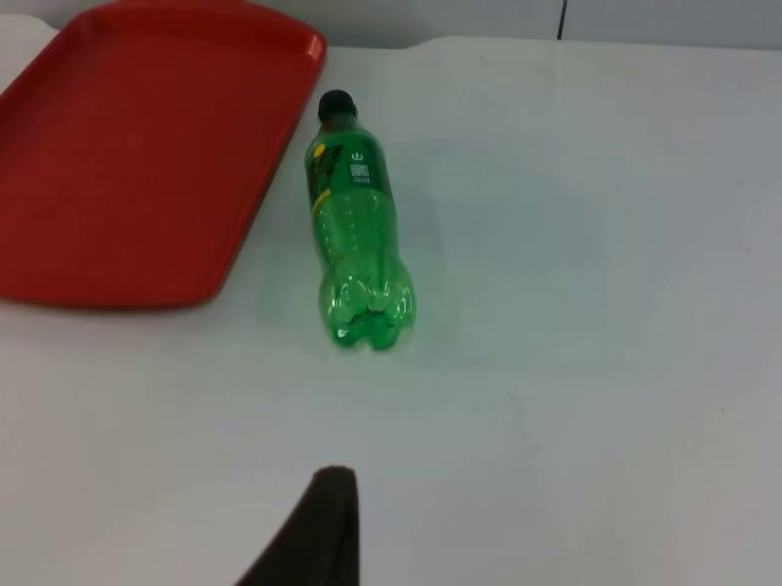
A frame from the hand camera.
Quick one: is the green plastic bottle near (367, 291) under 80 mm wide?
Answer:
yep
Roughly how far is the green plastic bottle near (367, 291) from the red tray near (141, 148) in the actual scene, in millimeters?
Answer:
around 279 mm
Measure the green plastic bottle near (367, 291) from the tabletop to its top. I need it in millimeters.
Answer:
around 61 mm
